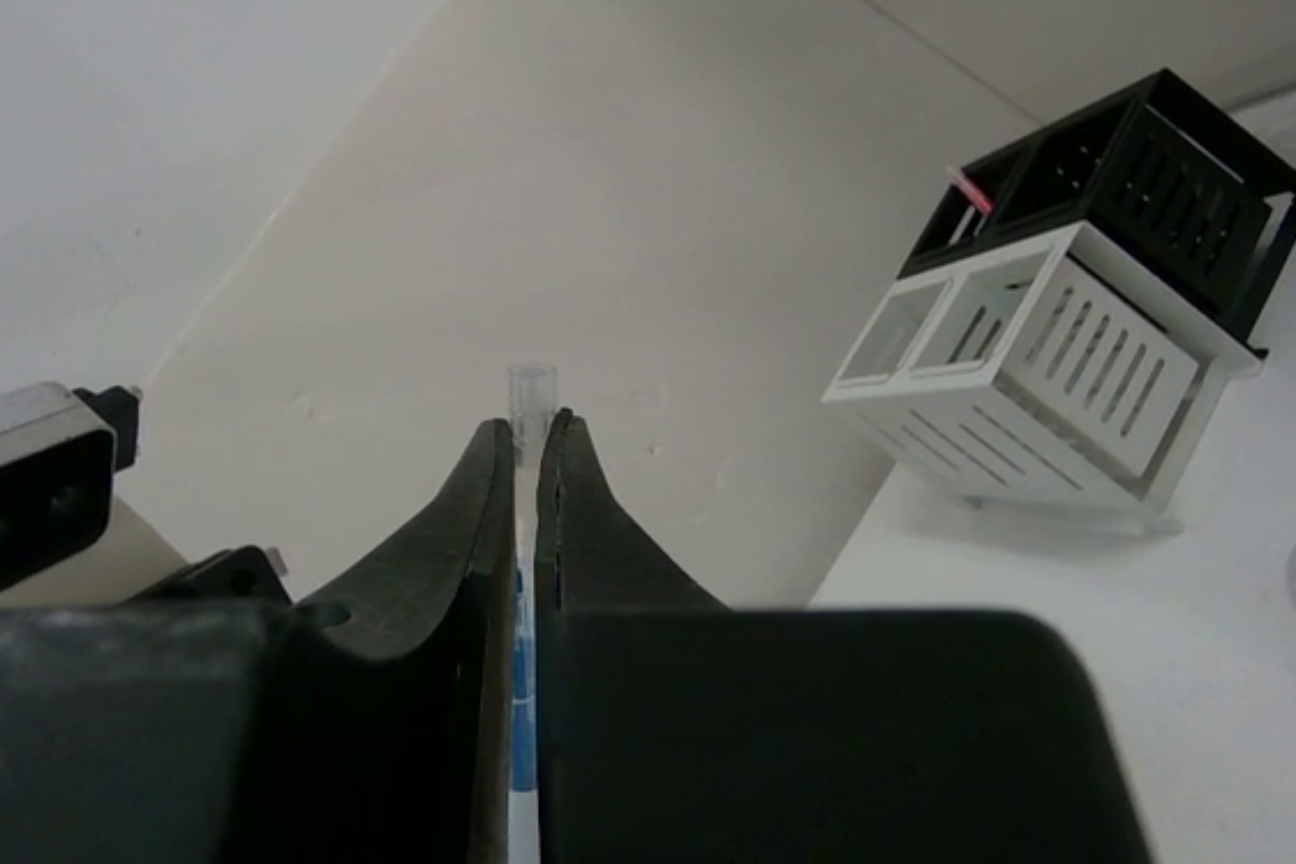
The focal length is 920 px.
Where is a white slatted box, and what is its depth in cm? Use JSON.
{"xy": [1008, 370], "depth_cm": 45.6}
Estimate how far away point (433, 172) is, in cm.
79.1
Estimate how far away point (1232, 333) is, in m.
0.483
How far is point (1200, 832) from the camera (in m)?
0.358
